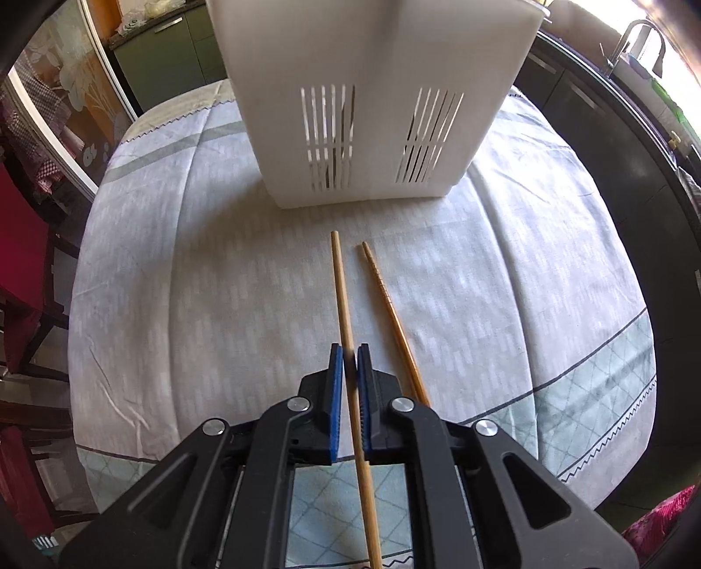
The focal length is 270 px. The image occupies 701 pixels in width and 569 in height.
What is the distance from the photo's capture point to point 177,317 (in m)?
0.155

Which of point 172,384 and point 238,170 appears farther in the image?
point 238,170

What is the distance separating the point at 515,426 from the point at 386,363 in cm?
10.2

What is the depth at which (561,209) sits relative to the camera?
0.646 ft

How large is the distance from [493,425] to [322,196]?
0.527 feet

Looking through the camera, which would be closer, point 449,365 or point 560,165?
point 449,365

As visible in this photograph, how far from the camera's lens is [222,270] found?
16.6 centimetres

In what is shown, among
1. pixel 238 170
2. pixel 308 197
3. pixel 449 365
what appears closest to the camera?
pixel 449 365

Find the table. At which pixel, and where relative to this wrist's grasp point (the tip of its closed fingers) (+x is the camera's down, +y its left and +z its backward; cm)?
[526,272], offset (-4.6, -13.5, -4.1)

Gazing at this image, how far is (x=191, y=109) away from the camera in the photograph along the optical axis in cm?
23.4

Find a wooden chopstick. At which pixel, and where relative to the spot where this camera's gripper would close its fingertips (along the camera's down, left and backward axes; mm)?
[342,298], offset (-29, 3, -5)

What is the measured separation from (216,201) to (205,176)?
1.41 inches

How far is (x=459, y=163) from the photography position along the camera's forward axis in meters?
0.150

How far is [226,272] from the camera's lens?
16.6cm

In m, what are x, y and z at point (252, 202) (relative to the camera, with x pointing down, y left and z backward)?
(-0.063, 0.071, -0.184)

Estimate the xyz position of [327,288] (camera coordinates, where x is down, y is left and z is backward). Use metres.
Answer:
(0.001, 0.013, -0.164)

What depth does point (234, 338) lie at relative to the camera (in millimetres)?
152

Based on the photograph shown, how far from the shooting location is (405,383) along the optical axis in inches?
5.77

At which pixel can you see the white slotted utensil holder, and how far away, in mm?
(368, 101), 102 mm

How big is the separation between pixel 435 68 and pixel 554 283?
0.179 m
